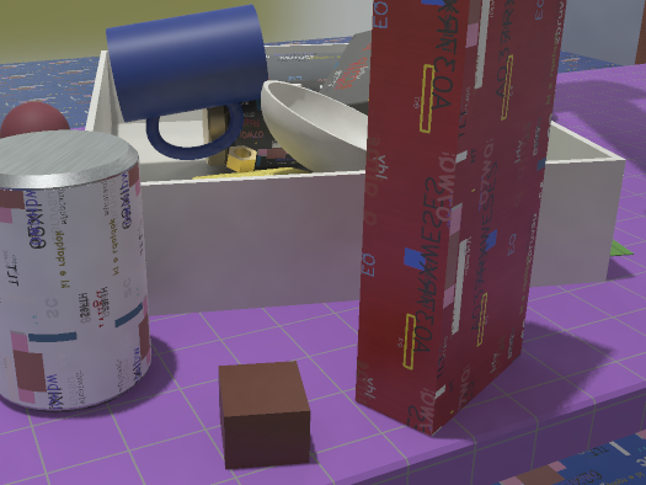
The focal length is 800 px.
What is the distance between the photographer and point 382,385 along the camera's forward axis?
35.0 centimetres

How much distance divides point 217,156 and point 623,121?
44.0 centimetres

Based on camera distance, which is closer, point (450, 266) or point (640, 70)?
point (450, 266)

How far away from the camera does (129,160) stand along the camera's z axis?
0.331m

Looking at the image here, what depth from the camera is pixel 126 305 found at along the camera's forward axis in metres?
0.343

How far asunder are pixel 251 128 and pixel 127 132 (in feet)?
0.617

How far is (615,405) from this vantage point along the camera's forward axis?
381 mm

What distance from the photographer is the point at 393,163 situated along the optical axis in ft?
1.020

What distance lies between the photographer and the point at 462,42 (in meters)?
0.278

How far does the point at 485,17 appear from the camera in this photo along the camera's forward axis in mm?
283

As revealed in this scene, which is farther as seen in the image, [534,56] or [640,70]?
[640,70]

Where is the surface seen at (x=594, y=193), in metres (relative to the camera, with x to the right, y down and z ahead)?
(0.152, -0.028, 0.460)

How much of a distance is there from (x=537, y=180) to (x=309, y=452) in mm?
155

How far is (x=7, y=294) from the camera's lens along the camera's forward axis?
1.056 ft

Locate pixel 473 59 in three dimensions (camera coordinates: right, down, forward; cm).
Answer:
(5.3, -6.4, 28.4)

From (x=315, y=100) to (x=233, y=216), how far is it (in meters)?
0.152

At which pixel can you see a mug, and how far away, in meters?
[188,70], 0.555 meters

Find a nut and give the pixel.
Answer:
[241, 159]

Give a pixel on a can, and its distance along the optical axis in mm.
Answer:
(60, 266), 317 mm
